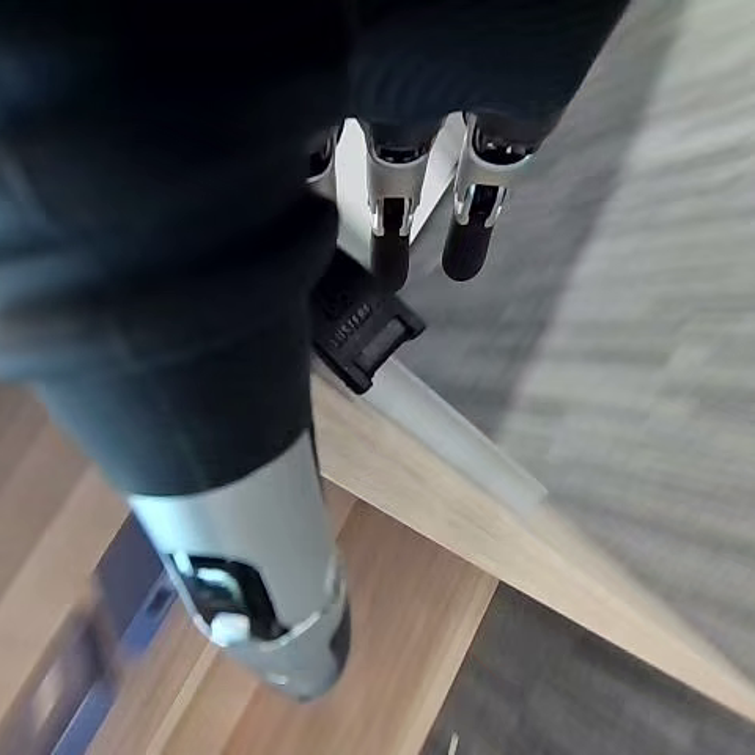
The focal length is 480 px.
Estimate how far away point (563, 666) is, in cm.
68.0
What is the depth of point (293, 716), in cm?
61.4
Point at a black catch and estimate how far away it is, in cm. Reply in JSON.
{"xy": [356, 329], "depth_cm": 11.7}
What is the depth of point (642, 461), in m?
0.761
